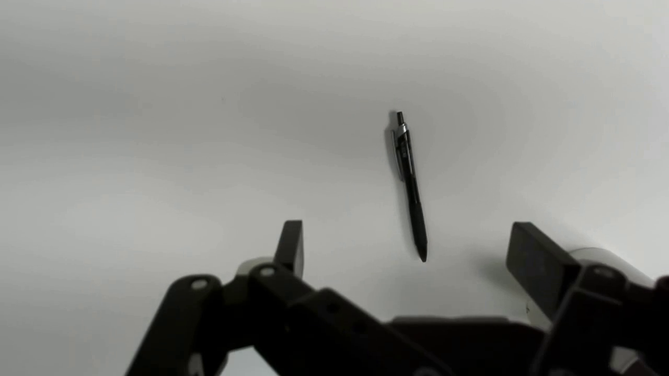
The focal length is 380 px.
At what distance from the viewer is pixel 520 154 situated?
1.060ft

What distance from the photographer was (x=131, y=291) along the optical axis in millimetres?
432

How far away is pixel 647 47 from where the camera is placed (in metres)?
0.286

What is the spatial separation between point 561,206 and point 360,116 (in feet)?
0.622

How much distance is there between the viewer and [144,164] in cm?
38.2

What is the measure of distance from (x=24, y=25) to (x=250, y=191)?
0.258 metres

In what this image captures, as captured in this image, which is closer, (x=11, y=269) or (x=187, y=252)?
(x=187, y=252)

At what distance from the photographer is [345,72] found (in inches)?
12.82

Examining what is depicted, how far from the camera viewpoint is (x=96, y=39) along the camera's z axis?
1.149 ft

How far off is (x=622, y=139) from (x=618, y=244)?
93mm

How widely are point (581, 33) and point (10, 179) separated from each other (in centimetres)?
55.8

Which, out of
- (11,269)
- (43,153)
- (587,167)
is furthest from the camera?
(11,269)

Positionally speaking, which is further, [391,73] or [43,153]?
[43,153]

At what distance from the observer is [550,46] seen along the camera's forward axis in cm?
29.5

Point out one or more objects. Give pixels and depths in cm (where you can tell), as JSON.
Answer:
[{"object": "pen", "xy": [409, 178], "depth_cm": 33.7}, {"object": "mug", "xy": [622, 263]}]

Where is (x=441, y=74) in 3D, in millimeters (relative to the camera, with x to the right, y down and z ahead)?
(86, -94, 314)

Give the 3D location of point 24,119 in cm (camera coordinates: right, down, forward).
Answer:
(-31.4, -7.1, 38.6)

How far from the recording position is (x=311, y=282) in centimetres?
39.2
